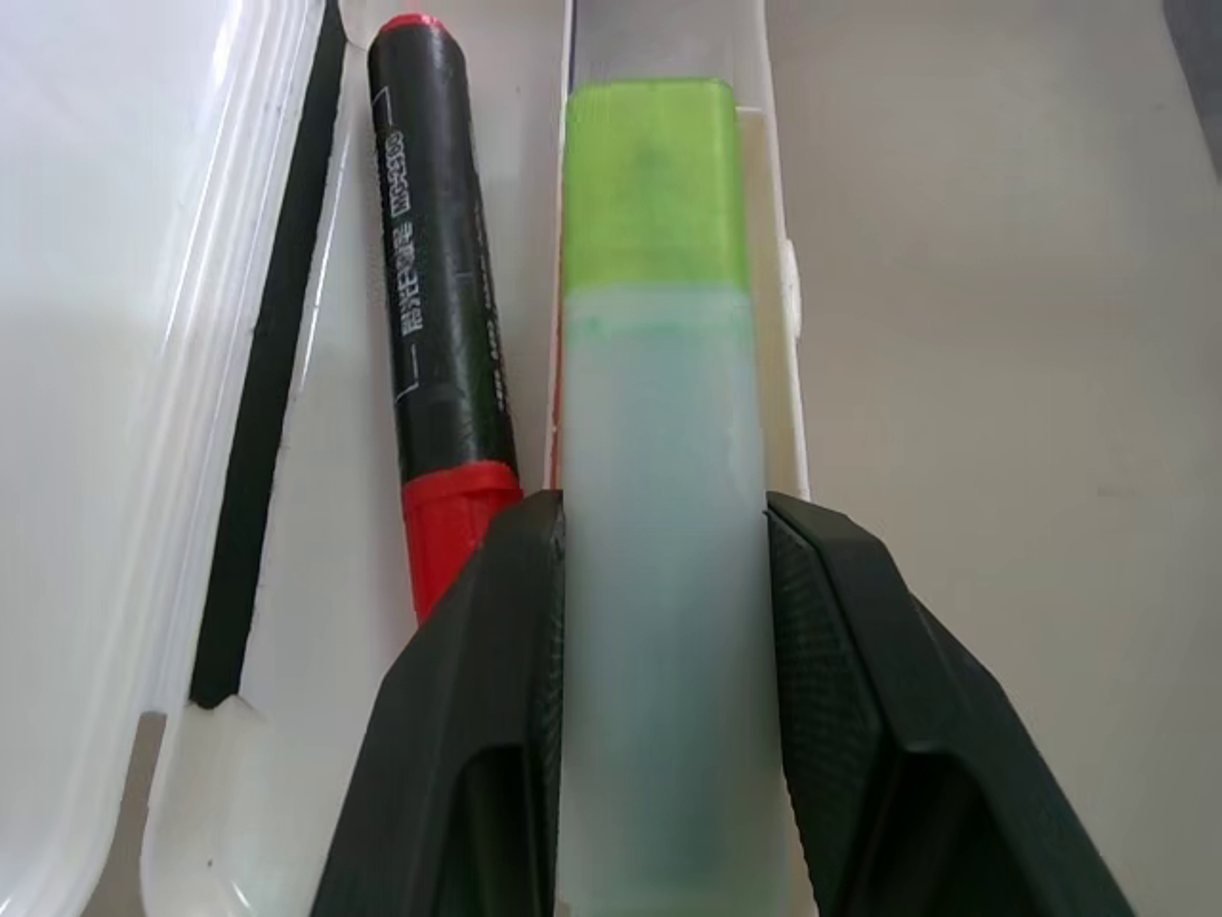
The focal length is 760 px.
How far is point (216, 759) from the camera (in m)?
0.11
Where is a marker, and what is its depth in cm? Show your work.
Position in the image: (451, 402)
Endpoints: (389, 321), (496, 308)
Apparent size = √((496 − 389)² + (321 − 308)²) = 108 px
Physical size ≈ 1.7 cm
Depth = focal length × physical size / apparent size = 760 × 1.7 / 108 = 12.0 cm
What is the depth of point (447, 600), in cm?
7.4
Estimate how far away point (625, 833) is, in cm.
8.0
